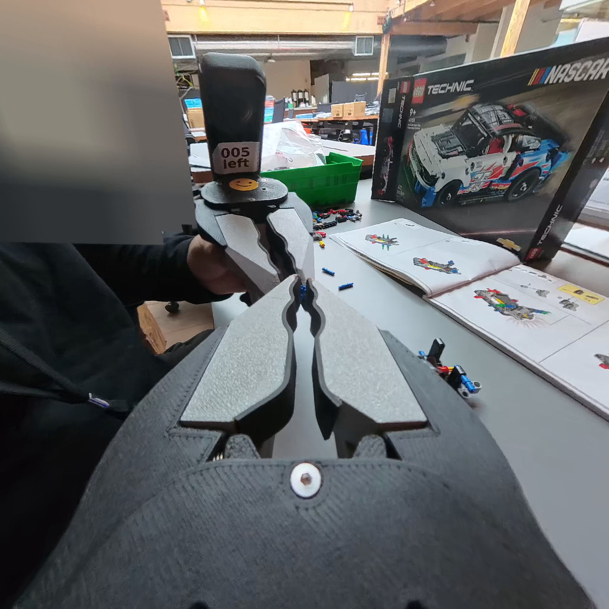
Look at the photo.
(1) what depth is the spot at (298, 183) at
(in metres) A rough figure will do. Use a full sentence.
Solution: Seen from the camera, the spot at (298, 183) lies at a depth of 0.64 metres.
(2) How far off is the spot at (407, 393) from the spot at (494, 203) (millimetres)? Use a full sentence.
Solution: The estimated distance from the spot at (407, 393) to the spot at (494, 203) is 503 millimetres.
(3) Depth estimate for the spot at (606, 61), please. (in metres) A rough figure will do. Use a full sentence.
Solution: Seen from the camera, the spot at (606, 61) lies at a depth of 0.28 metres.
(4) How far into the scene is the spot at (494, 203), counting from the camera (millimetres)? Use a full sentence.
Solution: The spot at (494, 203) is at a depth of 432 millimetres.
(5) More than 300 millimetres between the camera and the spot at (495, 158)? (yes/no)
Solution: Yes.
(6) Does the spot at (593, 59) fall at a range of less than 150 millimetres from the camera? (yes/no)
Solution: No.
